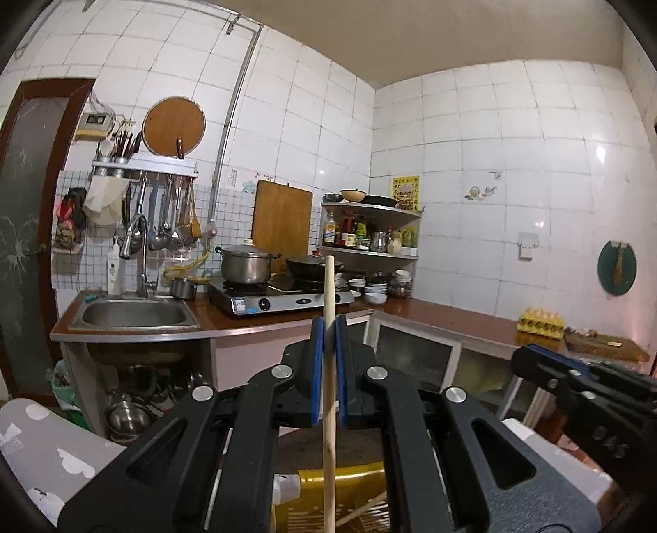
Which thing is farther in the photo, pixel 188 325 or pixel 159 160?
pixel 159 160

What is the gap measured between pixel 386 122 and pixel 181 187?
1.848 meters

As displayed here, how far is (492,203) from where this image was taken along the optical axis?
1426 mm

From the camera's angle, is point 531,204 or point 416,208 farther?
point 416,208

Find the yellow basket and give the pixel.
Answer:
(349, 488)

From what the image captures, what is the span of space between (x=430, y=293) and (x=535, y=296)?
0.788 metres

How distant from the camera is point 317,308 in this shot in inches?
49.13

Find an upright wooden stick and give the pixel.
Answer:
(329, 369)

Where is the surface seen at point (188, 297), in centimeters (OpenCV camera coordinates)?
(-69.5, 18.2, 111.3)

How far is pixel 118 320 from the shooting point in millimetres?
674

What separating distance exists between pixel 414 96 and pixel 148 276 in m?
2.415

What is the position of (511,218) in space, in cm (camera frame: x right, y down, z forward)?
(119.2, -28.0, 132.5)

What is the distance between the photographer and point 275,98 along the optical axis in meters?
1.453

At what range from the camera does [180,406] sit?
5.6cm

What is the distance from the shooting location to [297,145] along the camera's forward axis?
1635 mm

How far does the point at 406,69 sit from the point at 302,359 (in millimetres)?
2505

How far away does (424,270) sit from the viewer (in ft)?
5.892

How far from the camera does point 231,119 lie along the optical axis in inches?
49.54

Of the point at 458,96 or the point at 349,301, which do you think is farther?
the point at 458,96
